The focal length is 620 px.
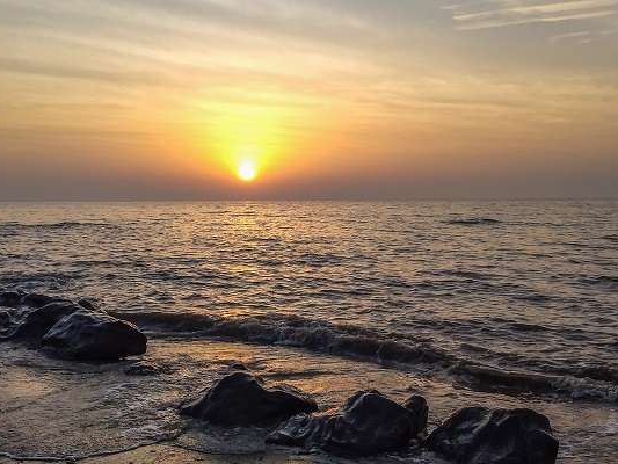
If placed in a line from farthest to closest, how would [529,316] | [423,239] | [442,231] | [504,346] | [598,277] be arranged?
1. [442,231]
2. [423,239]
3. [598,277]
4. [529,316]
5. [504,346]

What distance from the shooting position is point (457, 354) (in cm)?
1299

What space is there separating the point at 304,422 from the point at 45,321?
28.8 ft

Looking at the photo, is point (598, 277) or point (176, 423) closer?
point (176, 423)

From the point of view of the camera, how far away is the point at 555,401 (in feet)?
33.2

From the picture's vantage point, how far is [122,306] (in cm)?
1888

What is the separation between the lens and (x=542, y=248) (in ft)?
124

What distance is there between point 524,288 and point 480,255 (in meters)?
11.5

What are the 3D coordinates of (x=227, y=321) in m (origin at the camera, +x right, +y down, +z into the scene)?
(-2.11, 2.34, 16.07)

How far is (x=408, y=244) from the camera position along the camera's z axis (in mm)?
42212

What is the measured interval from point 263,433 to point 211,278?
57.5ft

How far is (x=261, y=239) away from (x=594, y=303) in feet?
111

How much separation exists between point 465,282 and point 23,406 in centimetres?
1798

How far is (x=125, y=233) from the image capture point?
183 ft

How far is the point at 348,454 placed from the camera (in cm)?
745

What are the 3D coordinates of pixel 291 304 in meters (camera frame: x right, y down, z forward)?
(-0.54, 2.24, 19.12)

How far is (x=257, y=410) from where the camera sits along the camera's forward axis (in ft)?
27.9

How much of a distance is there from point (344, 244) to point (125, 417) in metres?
36.0

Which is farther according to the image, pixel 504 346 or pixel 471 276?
pixel 471 276

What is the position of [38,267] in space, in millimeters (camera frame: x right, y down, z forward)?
(-12761, 1671, 29048)

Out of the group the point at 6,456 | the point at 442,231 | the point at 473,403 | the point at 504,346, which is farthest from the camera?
the point at 442,231

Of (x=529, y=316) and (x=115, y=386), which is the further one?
(x=529, y=316)

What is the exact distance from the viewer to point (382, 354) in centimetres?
1318
